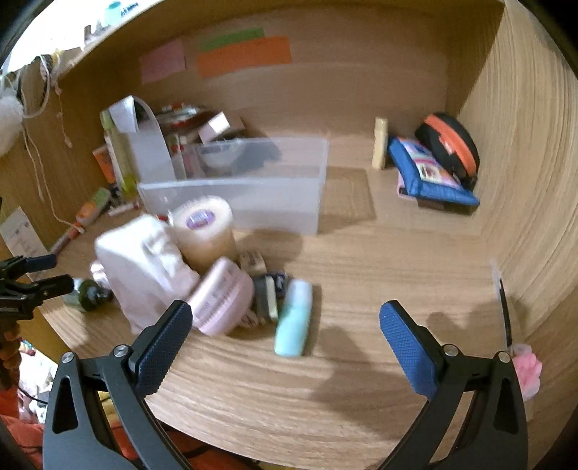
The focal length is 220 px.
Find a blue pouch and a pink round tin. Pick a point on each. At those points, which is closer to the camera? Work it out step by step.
Blue pouch: at (430, 173), depth ~ 25.4 cm
Pink round tin: at (220, 296), depth ~ 14.8 cm
Depths: 14.8 < 25.4
Closer to the camera: pink round tin
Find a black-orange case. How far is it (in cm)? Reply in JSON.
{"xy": [452, 148], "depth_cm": 22.9}
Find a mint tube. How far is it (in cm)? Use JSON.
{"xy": [294, 318], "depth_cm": 17.1}
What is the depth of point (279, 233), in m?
0.275
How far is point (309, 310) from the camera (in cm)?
18.0
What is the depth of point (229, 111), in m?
0.417
